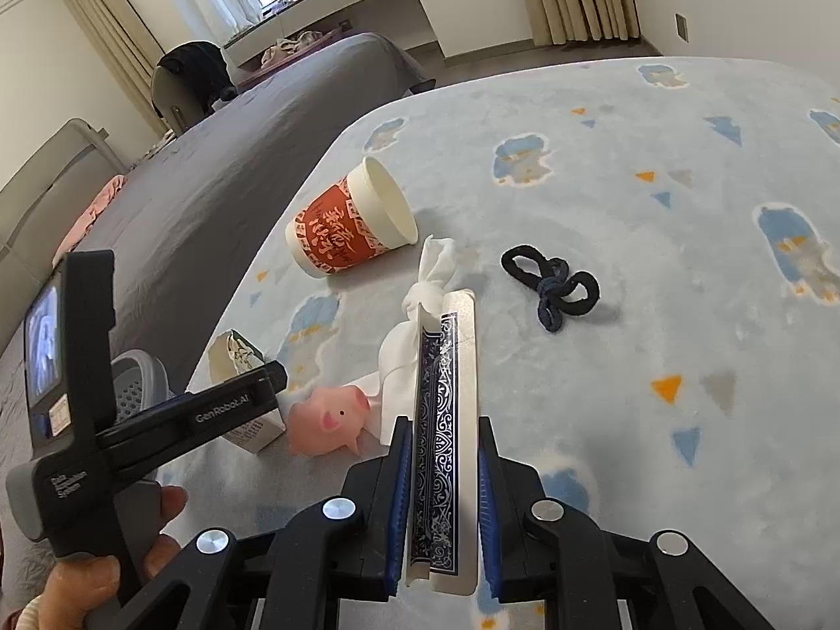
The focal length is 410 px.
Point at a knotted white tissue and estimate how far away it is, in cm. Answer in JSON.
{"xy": [389, 390], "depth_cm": 20.4}
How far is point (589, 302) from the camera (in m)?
0.20
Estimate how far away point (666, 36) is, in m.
1.04
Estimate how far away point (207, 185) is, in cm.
63.2
